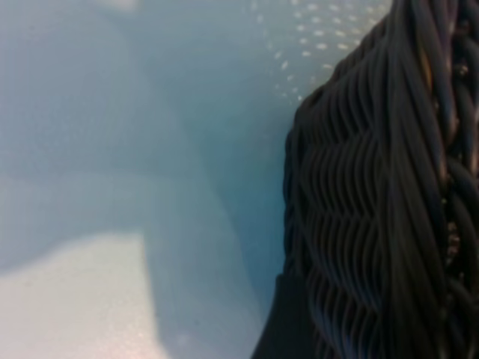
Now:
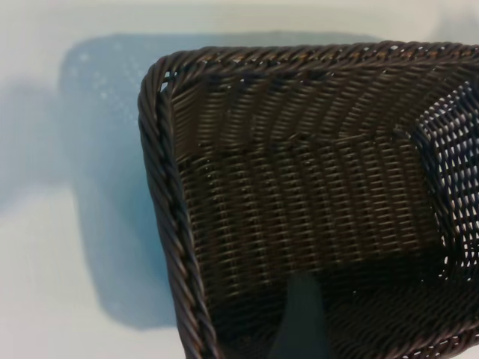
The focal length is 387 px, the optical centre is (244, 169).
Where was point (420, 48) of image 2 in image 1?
out of view
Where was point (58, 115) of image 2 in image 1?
out of view
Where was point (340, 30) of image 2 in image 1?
out of view
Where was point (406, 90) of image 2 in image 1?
out of view
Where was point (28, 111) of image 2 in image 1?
out of view
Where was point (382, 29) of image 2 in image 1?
out of view
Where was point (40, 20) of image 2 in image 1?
out of view
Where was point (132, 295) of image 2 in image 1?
out of view
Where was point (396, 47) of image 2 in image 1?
out of view
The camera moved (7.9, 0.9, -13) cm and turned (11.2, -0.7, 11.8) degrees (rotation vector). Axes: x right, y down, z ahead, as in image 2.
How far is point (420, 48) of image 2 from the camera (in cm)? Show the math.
Match in image 1: out of view, so can't triangulate
Depth by eye ~ 22.9 cm
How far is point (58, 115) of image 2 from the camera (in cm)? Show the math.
Match in image 1: out of view, so can't triangulate
Depth by eye ~ 22.3 cm
